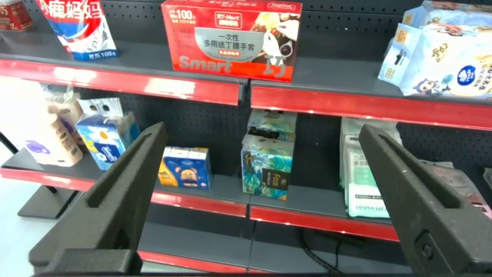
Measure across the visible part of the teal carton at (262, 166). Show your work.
Physical size: about 12.5 cm
Opposite edges: (242, 163), (290, 171)
Size in the image = sqrt((290 - 242)^2 + (171 - 163)^2) = 49 px
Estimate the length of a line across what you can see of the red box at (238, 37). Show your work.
Physical size: about 23.5 cm
Opposite edges: (166, 33), (297, 42)
Size in the image = sqrt((297 - 166)^2 + (42 - 33)^2) = 131 px
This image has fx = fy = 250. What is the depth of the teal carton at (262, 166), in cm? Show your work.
Distance from the camera = focal length * physical size / size in the image = 250 * 12.5 / 49 = 63.8 cm
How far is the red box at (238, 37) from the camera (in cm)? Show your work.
Distance from the camera = focal length * physical size / size in the image = 250 * 23.5 / 131 = 44.8 cm
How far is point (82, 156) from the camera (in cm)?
84.8
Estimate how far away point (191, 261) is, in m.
0.96
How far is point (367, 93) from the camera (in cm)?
44.6
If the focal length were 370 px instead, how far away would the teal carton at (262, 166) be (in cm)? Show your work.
Distance from the camera = focal length * physical size / size in the image = 370 * 12.5 / 49 = 94.4 cm
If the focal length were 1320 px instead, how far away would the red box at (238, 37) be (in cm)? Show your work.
Distance from the camera = focal length * physical size / size in the image = 1320 * 23.5 / 131 = 236.8 cm
